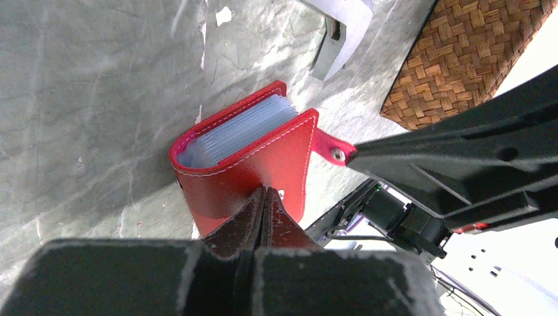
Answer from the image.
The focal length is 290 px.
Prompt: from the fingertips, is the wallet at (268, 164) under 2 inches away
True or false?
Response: True

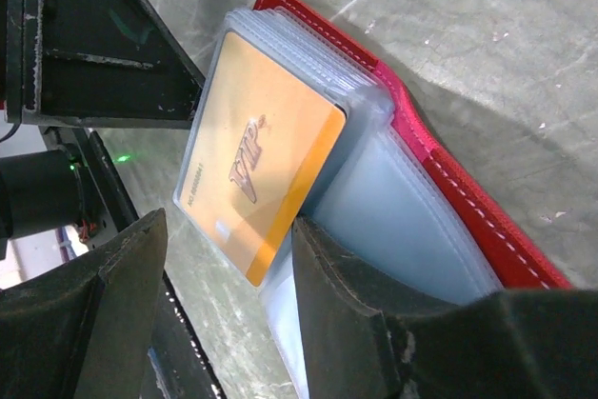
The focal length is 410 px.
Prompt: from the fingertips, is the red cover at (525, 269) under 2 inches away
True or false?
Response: False

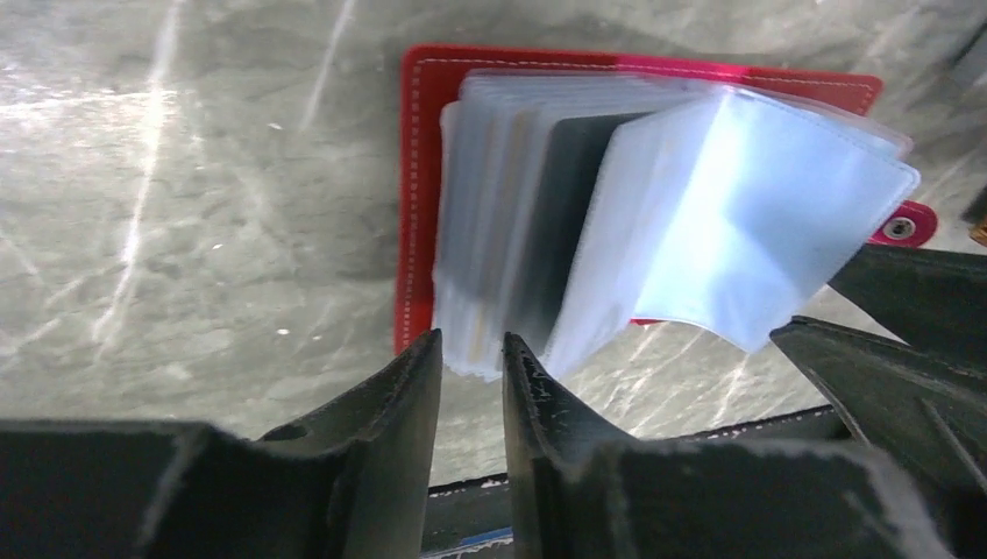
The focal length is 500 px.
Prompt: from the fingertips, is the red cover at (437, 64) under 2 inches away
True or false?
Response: False

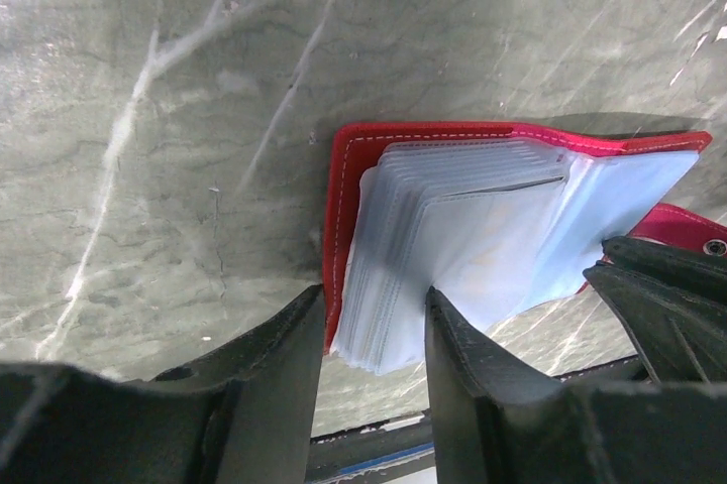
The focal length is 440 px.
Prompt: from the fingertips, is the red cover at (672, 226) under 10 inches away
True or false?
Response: True

